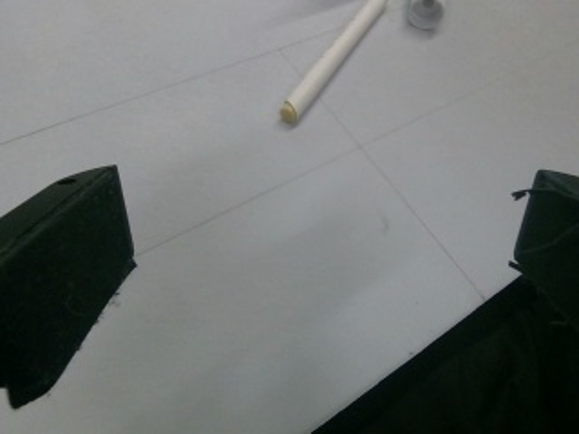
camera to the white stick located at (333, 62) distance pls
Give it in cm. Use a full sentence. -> Looking through the camera, the white stick located at (333, 62) is about 25.0 centimeters away.
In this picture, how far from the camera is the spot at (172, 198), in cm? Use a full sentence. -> The spot at (172, 198) lies at roughly 20.2 centimeters from the camera.
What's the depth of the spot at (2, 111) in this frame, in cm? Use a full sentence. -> The spot at (2, 111) sits 21.7 centimeters from the camera.
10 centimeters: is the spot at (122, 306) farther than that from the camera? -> yes
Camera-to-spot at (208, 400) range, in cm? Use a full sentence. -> Along the camera's viewing axis, the spot at (208, 400) is 16.1 centimeters out.
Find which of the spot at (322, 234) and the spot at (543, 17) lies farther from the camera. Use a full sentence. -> From the camera's viewpoint, the farther of the spot at (322, 234) and the spot at (543, 17) is the spot at (543, 17).
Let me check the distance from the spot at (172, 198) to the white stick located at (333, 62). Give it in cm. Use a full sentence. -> The spot at (172, 198) and the white stick located at (333, 62) sit about 13.4 centimeters from each other.
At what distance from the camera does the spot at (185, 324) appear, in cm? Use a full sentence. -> The depth of the spot at (185, 324) is 17.4 centimeters.
